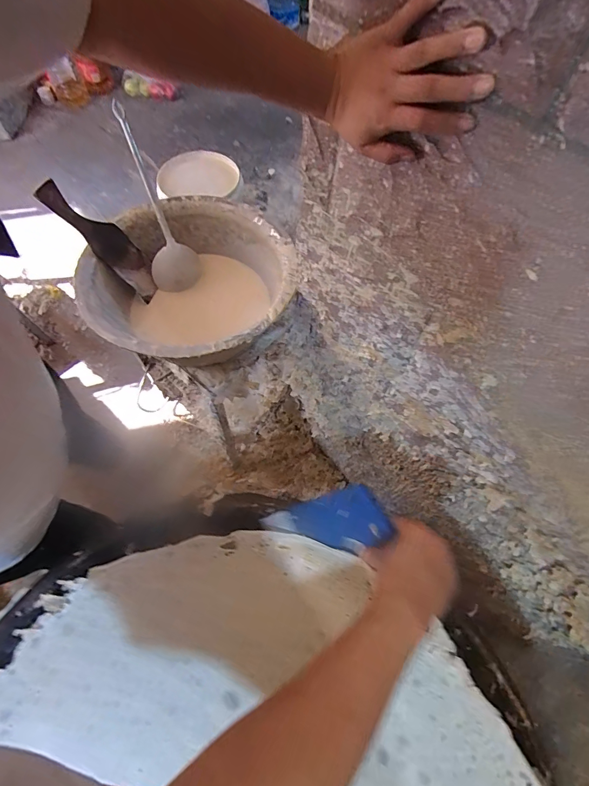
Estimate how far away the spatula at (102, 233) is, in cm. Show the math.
Edges: (43, 182), (156, 290)
Physical size ≈ 31.9 cm
Size in pixels = √((156 − 43)² + (290 − 182)²) = 156 px
Focal length ≈ 380 px
Depth = focal length × physical size ÷ size in pixels = 380 × 31.9 ÷ 156 = 77.7 cm
